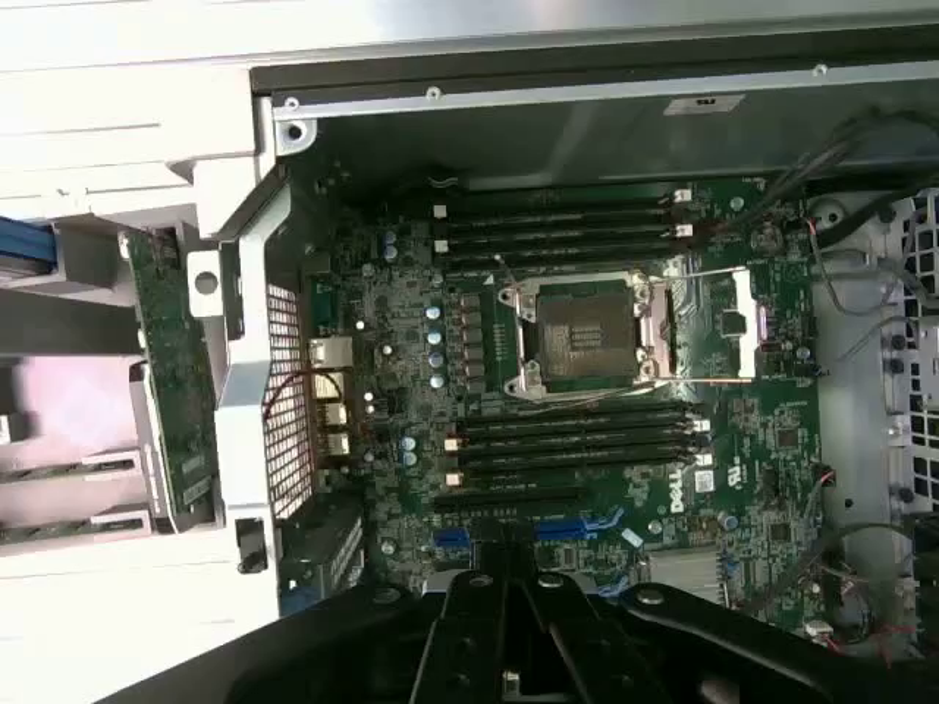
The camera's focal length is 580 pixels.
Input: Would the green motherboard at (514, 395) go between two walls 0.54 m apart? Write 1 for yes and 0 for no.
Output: 1
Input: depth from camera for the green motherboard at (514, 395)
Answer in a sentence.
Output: The picture puts the green motherboard at (514, 395) at a depth of 0.353 m.
